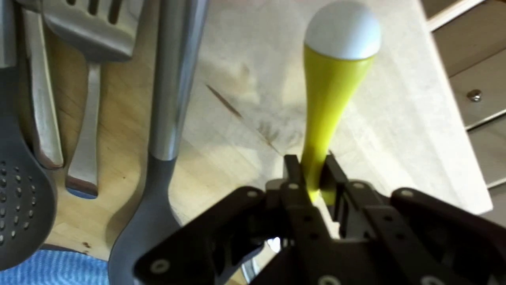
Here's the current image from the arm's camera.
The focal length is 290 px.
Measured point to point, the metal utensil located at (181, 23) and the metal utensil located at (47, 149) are 14.3 cm apart.
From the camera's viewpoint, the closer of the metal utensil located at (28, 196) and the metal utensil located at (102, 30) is the metal utensil located at (102, 30).
